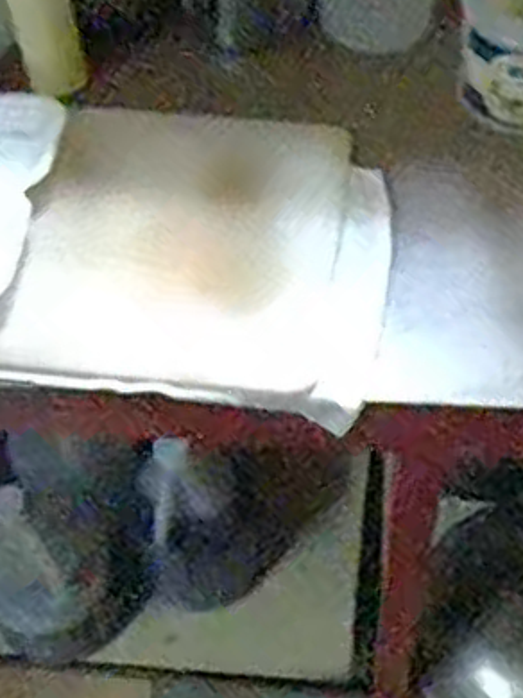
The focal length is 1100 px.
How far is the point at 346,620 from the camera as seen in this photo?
1.31 m

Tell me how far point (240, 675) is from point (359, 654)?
0.462ft

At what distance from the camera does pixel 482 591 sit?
1.29 meters

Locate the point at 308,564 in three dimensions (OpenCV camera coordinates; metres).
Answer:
(0.055, 0.243, 1.281)

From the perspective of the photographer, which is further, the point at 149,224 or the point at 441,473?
the point at 441,473

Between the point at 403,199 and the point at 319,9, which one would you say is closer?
the point at 403,199

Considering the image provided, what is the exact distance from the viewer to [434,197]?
2.774 ft

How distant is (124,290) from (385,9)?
0.37 m

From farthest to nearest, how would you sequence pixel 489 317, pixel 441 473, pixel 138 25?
pixel 441 473 > pixel 138 25 > pixel 489 317

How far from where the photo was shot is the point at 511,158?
33.49 inches

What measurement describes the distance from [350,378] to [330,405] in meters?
0.02

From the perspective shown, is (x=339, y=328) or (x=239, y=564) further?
(x=239, y=564)

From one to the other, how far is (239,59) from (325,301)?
0.893 ft

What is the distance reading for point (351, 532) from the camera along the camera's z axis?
1269mm

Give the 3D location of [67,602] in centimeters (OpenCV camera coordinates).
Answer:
(-22.0, 28.5, 129.4)

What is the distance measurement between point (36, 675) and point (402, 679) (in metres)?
0.43

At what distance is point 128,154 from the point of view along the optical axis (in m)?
0.84

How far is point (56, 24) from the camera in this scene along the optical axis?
882 mm

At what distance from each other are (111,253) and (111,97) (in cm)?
20.2

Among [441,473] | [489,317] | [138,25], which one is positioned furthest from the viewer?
[441,473]

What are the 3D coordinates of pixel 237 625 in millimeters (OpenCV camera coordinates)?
(-27, 317, 1311)

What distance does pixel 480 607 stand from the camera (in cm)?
129.7

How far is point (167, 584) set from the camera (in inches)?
50.30
